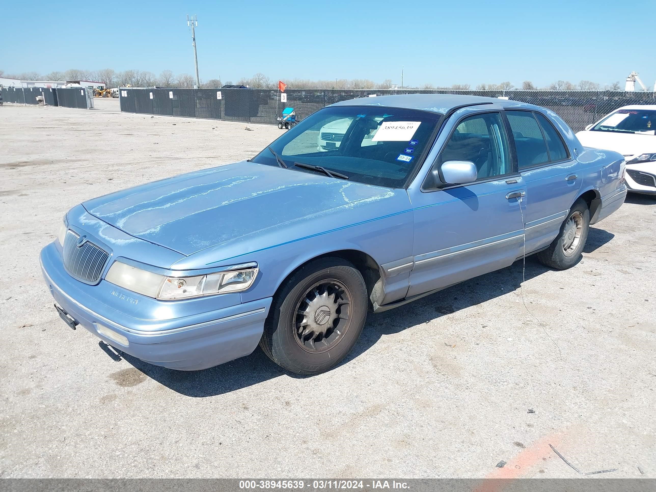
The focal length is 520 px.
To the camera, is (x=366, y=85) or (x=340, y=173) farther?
(x=366, y=85)

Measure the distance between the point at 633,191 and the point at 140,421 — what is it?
8.69m

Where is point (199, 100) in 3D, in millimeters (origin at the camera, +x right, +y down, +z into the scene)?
(-8252, -9297, 33438)

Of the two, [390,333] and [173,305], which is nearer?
[173,305]

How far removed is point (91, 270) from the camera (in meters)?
3.01

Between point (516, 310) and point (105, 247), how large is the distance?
3.27 meters

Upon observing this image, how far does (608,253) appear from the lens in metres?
6.07

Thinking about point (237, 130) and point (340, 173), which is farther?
point (237, 130)

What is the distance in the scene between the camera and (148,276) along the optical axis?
2.71 metres

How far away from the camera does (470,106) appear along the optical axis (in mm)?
4152

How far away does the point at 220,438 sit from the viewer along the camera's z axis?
9.00ft

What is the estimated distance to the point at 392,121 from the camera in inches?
160

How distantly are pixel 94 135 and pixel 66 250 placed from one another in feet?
64.4

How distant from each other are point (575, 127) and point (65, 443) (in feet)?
59.3

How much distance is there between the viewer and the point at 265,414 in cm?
296

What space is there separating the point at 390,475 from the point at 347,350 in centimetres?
103

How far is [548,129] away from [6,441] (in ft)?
15.8

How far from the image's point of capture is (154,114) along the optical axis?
129 feet

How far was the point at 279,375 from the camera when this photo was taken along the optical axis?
11.0 feet

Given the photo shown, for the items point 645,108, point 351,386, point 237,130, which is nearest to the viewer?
point 351,386

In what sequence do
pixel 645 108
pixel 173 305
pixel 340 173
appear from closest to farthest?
pixel 173 305 < pixel 340 173 < pixel 645 108

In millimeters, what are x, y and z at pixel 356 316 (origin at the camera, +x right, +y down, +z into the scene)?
(187, 463, 3402)

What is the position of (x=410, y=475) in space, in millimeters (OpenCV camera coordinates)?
(400, 1107, 2518)
